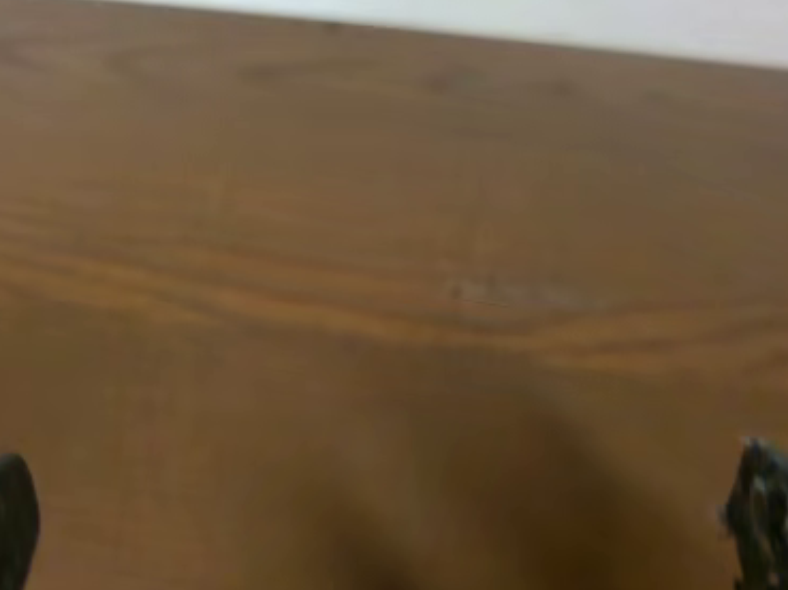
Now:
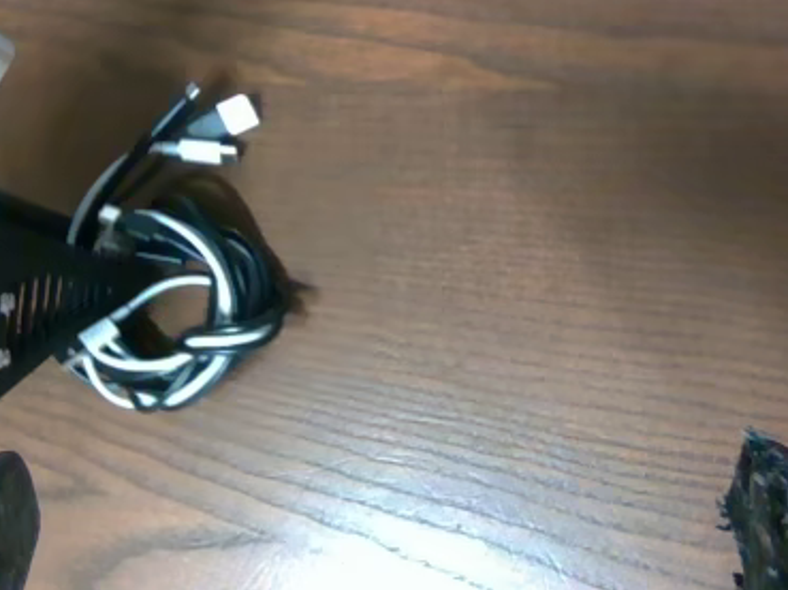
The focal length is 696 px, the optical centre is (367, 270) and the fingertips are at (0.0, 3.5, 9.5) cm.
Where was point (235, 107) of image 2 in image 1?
out of view
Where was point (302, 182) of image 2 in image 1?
[2, 371]
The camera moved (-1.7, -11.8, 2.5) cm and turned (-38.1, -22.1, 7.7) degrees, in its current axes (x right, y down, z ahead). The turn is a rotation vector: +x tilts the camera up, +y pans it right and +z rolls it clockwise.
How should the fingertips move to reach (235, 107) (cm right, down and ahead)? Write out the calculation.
In image 1: out of view, so can't triangulate
Depth by eye ≈ 28.8 cm
Right of the camera = (x − centre x) × depth / focal length = (235 − 367) × 28.8 / 696 = -5.5 cm
Down from the camera = (y − centre y) × depth / focal length = (107 − 270) × 28.8 / 696 = -6.7 cm
From the fingertips = (right, down, depth) − fingertips = (-5.5, -6.7, 28.8) − (0.0, 3.5, 9.5) = (-5.5, -10.2, 19.3) cm
Is that point where the fingertips would close? no
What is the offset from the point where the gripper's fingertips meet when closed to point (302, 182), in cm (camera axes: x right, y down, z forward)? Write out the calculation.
In image 1: (2, 371)
Lens distortion: small
With the camera's turn undone = (2, 371) rotated by (38.1, 22.1, -7.7) degrees = (269, -83)
Parallax in y = -83 − 182 = -265 px
Pixels from centre = -83 − 270 = -353 px
Depth = (focal length × move down − pixels from centre × move ahead) / parallax = (696 × (-11.8) − (-353) × 2.5) / (-265) = (-8212.8 − (-882.5)) / (-265) = -7330.3 / (-265) = 27.7 cm
Right of the camera = (x − centre x) × depth / focal length = (302 − 367) × 27.7 / 696 = -2.6 cm
Down from the camera = (y − centre y) × depth / focal length = (182 − 270) × 27.7 / 696 = -3.5 cm
From the fingertips = (right, down, depth) − fingertips = (-2.6, -3.5, 27.7) − (0.0, 3.5, 9.5) = (-2.6, -7.0, 18.2) cm
Is that point where the fingertips would close? no
